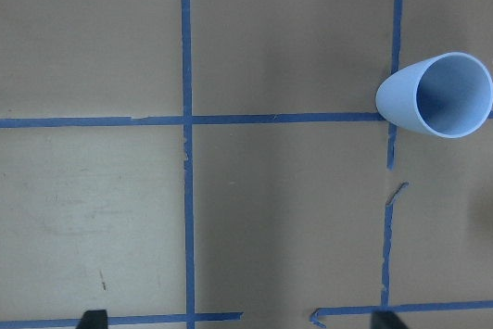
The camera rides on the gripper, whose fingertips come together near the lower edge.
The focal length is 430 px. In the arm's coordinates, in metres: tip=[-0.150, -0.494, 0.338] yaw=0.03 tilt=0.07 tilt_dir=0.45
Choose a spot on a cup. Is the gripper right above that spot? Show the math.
Cup: at (439, 95)
Where the gripper would land: (198, 190)
Offset right in the image ≈ 0.267 m
Offset up in the image ≈ 0.102 m
Image right, in the arm's axes = (cos(yaw), sin(yaw)) = (cos(0.03), sin(0.03)) = (1.000, 0.030)
Image up, in the arm's axes = (-sin(yaw), cos(yaw)) = (-0.030, 1.000)
Move = offset right × image right + offset up × image up = 0.267 × (1.000, 0.030) + 0.102 × (-0.030, 1.000) = (0.264, 0.110) m
Goal = tip + move = (-0.150, -0.494) + (0.264, 0.110) = (0.114, -0.384) m
Length of the move = √(0.264² + 0.110²) = 0.286 m
Lined up (within 0.02 m)? 0.286 ≥ 0.02, so no
